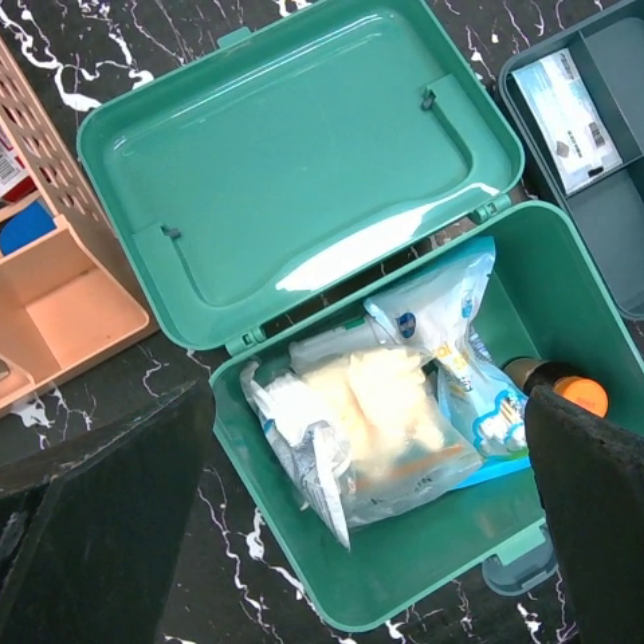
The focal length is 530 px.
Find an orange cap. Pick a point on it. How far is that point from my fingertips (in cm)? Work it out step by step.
Where the fingertips would meet: at (366, 392), depth ≈ 14.9 cm
Orange cap: at (584, 392), depth ≈ 30.4 cm
Forward = object depth − fingertip depth = 30.4 − 14.9 = 15.5 cm
Right of the fingertips ≈ 12.4 cm
Down from the fingertips ≈ 2.0 cm
Straight-line distance = √(forward² + right² + down²) = √(15.5² + 12.4² + 2.0²) = 20.0 cm
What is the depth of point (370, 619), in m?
0.27
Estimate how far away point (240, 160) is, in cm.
30.9
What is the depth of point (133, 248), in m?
0.28
